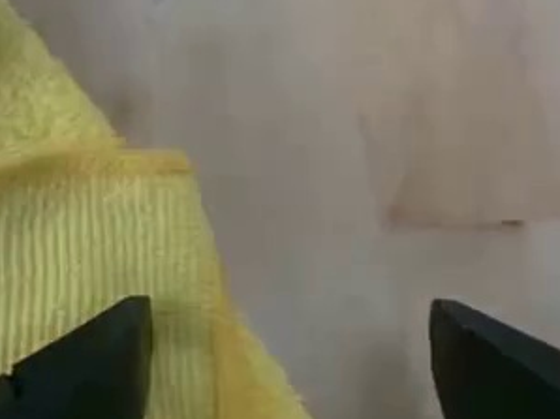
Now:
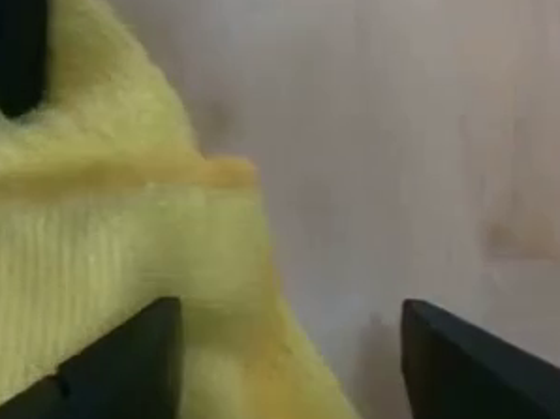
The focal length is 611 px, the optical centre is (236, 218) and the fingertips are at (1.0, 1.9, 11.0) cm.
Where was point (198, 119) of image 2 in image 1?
[107, 111]
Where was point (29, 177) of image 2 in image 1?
out of view
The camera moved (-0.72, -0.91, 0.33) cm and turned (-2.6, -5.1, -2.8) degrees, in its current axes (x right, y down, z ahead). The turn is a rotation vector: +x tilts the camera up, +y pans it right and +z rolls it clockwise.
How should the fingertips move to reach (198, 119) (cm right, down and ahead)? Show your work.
Match in image 1: (107, 111)
Lens distortion: small
Corrected for the turn = (107, 111) rotated by (2.6, 5.1, 2.8) degrees = (168, 79)
Disparity in y = 79 − 119 = -40 px
Pixels from centre = 79 − 218 = -139 px
Depth = (focal length × move down − pixels from centre × move ahead) ÷ disparity = (611 × (-0.91) − (-139) × 0.33) ÷ (-40) = (-556.01 − (-45.87)) ÷ (-40) = -510.14 ÷ (-40) = 12.8 cm
Right of the camera = (x − centre x) × depth ÷ focal length = (198 − 236) × 12.8 ÷ 611 = -0.8 cm
Down from the camera = (y − centre y) × depth ÷ focal length = (119 − 218) × 12.8 ÷ 611 = -2.1 cm
Offset = (right, down, depth) − fingertips = (-0.8, -2.1, 12.8) − (1.0, 1.9, 11.0) = (-1.8, -4.0, 1.8) cm
If I closed now, would that point be between the fingertips? no
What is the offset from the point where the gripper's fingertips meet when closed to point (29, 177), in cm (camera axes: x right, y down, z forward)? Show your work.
Match in image 1: out of view, so can't triangulate
Depth ≈ 11.0 cm
Right of the camera = (x − centre x) × depth ÷ focal length = (29 − 236) × 11.0 ÷ 611 = -3.7 cm
Down from the camera = (y − centre y) × depth ÷ focal length = (177 − 218) × 11.0 ÷ 611 = -0.7 cm
Offset = (right, down, depth) − fingertips = (-3.7, -0.7, 11.0) − (1.0, 1.9, 11.0) = (-4.7, -2.6, 0.0) cm
If I closed now, would that point be between the fingertips? no
